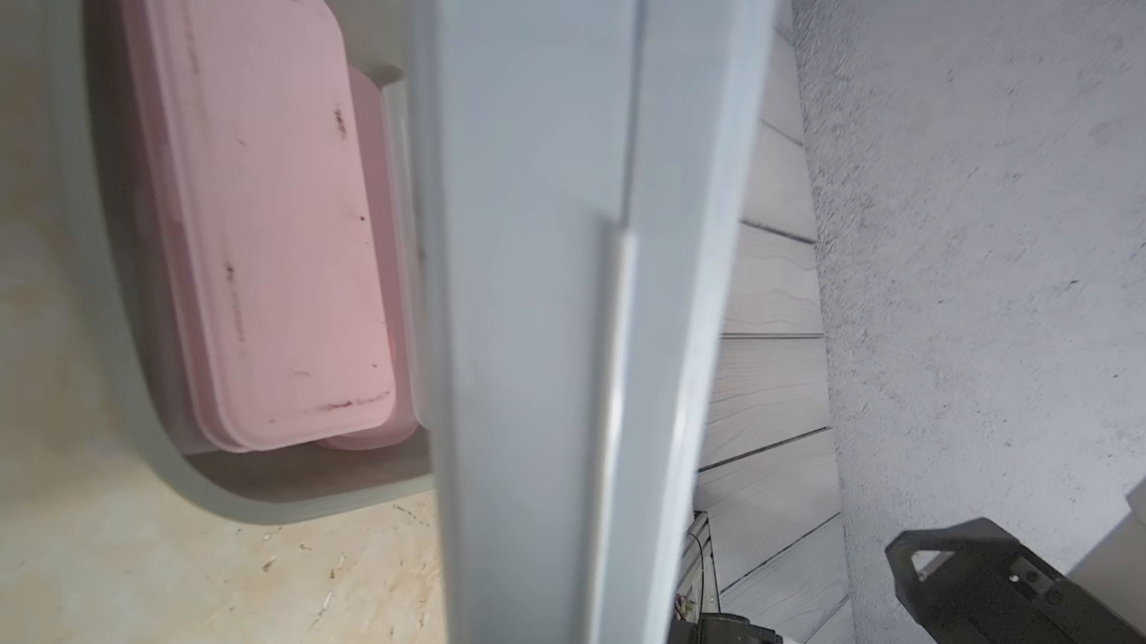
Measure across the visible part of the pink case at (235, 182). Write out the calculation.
Real span ~ 9.5 cm
Endpoints: (155, 196), (360, 161)
Span in pixels = sqrt((360 - 155)**2 + (196 - 161)**2) = 208 px
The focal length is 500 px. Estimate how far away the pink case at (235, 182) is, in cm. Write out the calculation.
Depth = focal length * real span / span in pixels = 500 * 9.5 / 208 = 22.8 cm
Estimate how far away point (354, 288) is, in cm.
25.6
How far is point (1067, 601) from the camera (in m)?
0.243
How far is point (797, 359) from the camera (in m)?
0.796
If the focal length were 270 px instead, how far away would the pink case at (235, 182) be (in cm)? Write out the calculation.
Depth = focal length * real span / span in pixels = 270 * 9.5 / 208 = 12.3 cm
